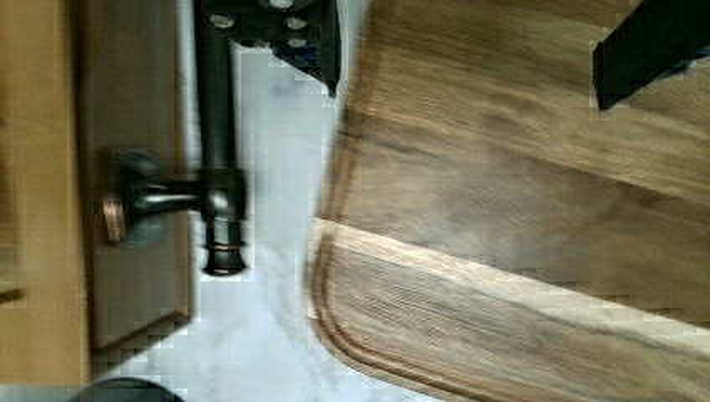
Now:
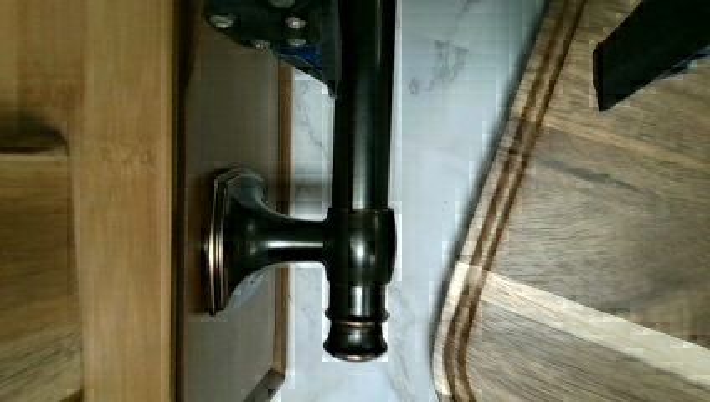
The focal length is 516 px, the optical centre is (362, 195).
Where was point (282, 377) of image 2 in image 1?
[187, 319]
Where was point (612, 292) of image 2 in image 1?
[423, 231]
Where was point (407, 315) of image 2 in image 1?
[287, 266]
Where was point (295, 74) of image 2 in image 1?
[184, 86]
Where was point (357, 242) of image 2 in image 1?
[215, 190]
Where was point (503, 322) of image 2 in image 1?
[350, 260]
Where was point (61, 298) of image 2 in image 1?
[3, 225]
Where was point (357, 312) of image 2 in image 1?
[224, 241]
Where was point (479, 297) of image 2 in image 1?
[333, 243]
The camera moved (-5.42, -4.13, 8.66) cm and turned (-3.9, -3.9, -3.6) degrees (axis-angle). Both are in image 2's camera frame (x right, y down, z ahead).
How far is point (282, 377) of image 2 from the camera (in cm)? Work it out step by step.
Match in image 1: (187, 319)
Lens distortion: small
Corrected for the turn = (187, 319) rotated by (3.9, 3.9, 3.6) degrees = (221, 271)
Shift in y = 271 - 377 = -106 px
Pixels from centre = 271 - 195 = 76 px
Depth = (focal length × move down - pixels from centre × move ahead) / shift = (516 × (-4.13) - 76 × 8.66) / (-106) = (-2131.08 - 658.16) / (-106) = -2789.24 / (-106) = 26.3 cm
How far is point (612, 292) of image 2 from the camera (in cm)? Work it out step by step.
Match in image 1: (423, 231)
Lens distortion: small
Corrected for the turn = (423, 231) rotated by (3.9, 3.9, 3.6) degrees = (457, 201)
Shift in x = 457 - 612 = -155 px
Pixels from centre = 457 - 362 = 95 px
Depth = (focal length × move right - pixels from centre × move ahead) / shift = (516 × (-5.42) - 95 × 8.66) / (-155) = (-2796.72 - 822.7) / (-155) = -3619.42 / (-155) = 23.4 cm
